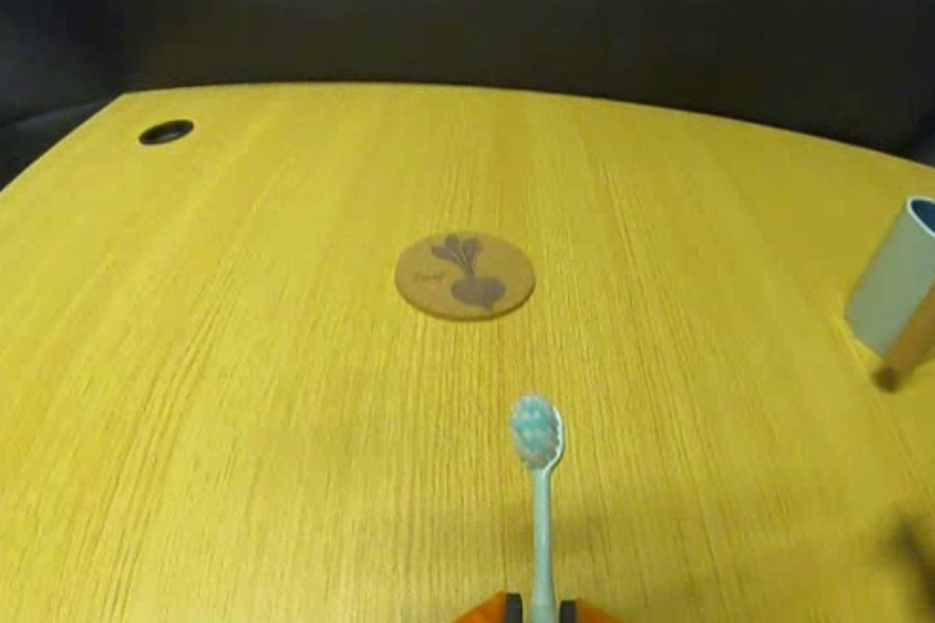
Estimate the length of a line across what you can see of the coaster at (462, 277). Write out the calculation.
True span ≈ 8.2 cm
Opposite edges: (396, 275), (534, 275)
Apparent span = 534 - 396 = 138 px
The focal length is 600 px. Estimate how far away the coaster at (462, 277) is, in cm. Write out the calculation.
Depth = focal length · true span / apparent span = 600 · 8.2 / 138 = 35.7 cm
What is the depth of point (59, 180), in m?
0.372
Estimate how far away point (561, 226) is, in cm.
40.8
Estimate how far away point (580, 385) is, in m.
0.296
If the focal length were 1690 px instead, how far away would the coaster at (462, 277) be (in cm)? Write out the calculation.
Depth = focal length · true span / apparent span = 1690 · 8.2 / 138 = 100.4 cm
